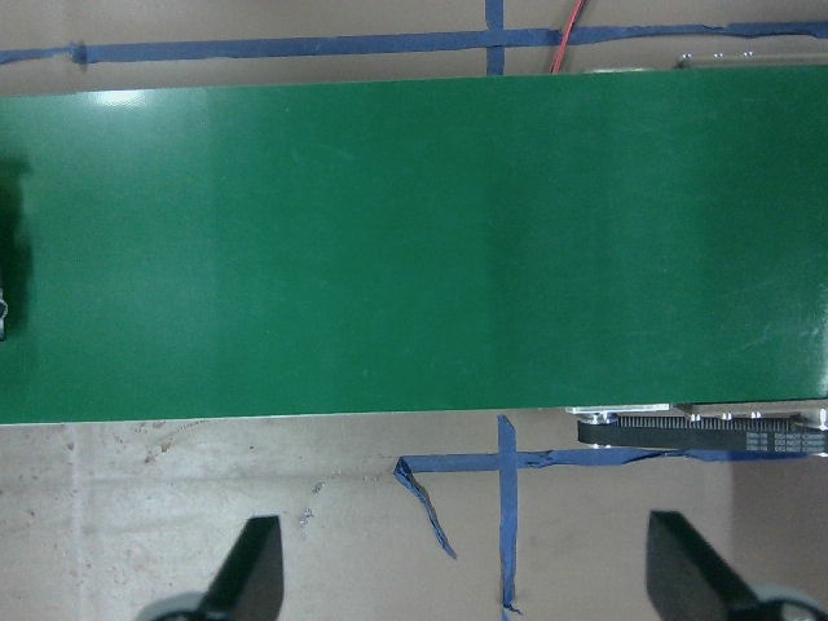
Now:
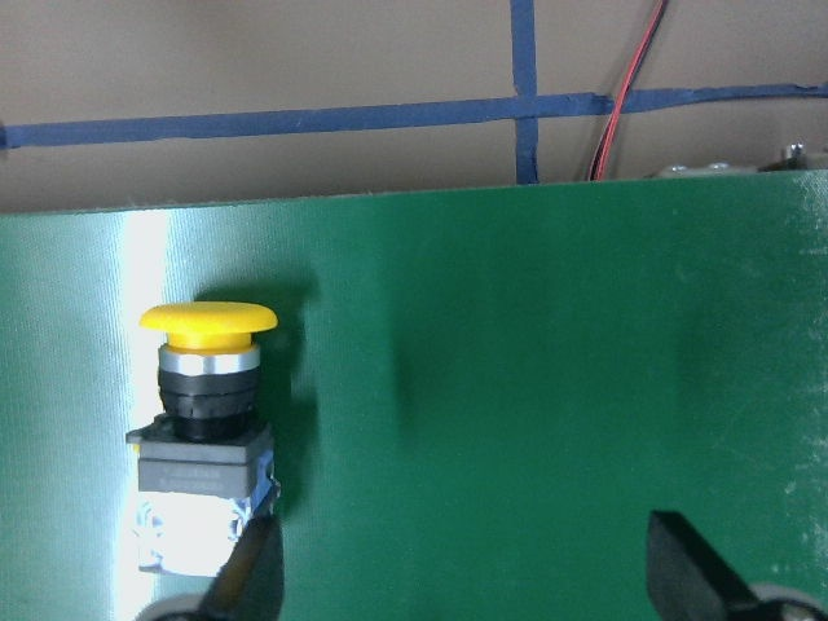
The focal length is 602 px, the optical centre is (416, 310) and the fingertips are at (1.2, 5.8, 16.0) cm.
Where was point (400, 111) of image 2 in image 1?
[396, 40]
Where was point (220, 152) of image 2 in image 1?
[256, 68]
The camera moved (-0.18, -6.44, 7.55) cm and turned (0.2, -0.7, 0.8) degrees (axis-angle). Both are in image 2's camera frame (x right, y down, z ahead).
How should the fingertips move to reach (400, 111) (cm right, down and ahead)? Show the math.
Match in image 1: (396, 40)
Lens distortion: small
With the camera's turn undone = (396, 40) rotated by (-0.2, 0.7, -0.8) degrees = (400, 43)
Shift in y = 43 - 111 = -68 px
Pixels from centre = 43 - 310 = -267 px
Depth = (focal length * move down - pixels from centre * move ahead) / shift = (602 * (-6.44) - (-267) * 7.55) / (-68) = (-3876.88 - (-2015.85)) / (-68) = -1861.03 / (-68) = 27.4 cm
Right of the camera = (x - centre x) * depth / focal length = (400 - 416) * 27.4 / 602 = -0.7 cm
Down from the camera = (y - centre y) * depth / focal length = (111 - 310) * 27.4 / 602 = -9.1 cm
From the fingertips = (right, down, depth) - fingertips = (-0.7, -9.1, 27.4) - (1.2, 5.8, 16.0) = (-1.9, -14.9, 11.4) cm
Would the fingertips close on that exact spot? no
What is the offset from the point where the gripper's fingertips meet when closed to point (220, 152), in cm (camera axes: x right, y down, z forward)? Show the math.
Match in image 1: (256, 68)
Lens distortion: small
With the camera's turn undone = (256, 68) rotated by (-0.2, 0.7, -0.8) degrees = (261, 73)
Shift in y = 73 - 152 = -79 px
Pixels from centre = 73 - 310 = -237 px
Depth = (focal length * move down - pixels from centre * move ahead) / shift = (602 * (-6.44) - (-237) * 7.55) / (-79) = (-3876.88 - (-1789.35)) / (-79) = -2087.53 / (-79) = 26.4 cm
Right of the camera = (x - centre x) * depth / focal length = (220 - 416) * 26.4 / 602 = -8.6 cm
Down from the camera = (y - centre y) * depth / focal length = (152 - 310) * 26.4 / 602 = -6.9 cm
From the fingertips = (right, down, depth) - fingertips = (-8.6, -6.9, 26.4) - (1.2, 5.8, 16.0) = (-9.8, -12.7, 10.4) cm
Would the fingertips close on that exact spot? no
